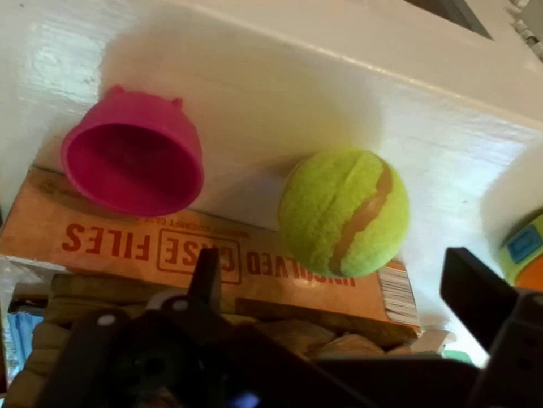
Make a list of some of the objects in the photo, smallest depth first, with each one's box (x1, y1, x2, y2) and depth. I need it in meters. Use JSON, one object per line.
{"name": "green tennis ball", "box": [278, 150, 410, 277], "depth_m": 0.177}
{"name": "pink silicone cup", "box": [61, 86, 204, 216], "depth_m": 0.207}

